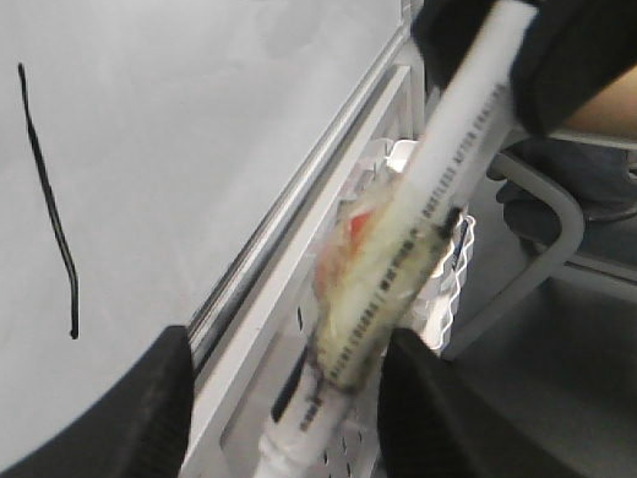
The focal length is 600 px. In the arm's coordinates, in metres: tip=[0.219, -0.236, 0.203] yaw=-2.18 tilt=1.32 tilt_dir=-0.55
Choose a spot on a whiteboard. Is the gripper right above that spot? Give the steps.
Whiteboard: at (191, 56)
Where the gripper would land: (304, 435)
Offset right in the picture ≈ -0.044 m
Offset up in the picture ≈ 0.179 m
Picture right, in the arm's axes = (cos(yaw), sin(yaw)) = (cos(-2.18), sin(-2.18)) = (-0.572, -0.820)
Picture up, in the arm's axes = (-sin(yaw), cos(yaw)) = (0.820, -0.572)
Move = offset right * picture right + offset up * picture up = -0.044 * (-0.572, -0.820) + 0.179 * (0.820, -0.572) = (0.172, -0.066) m
Goal = tip + move = (0.219, -0.236) + (0.172, -0.066) = (0.391, -0.302) m
Distance to move = sqrt(0.172^2 + (-0.066)^2) = 0.184 m
Lined up (within 0.02 m)? 0.184 >= 0.02, so no
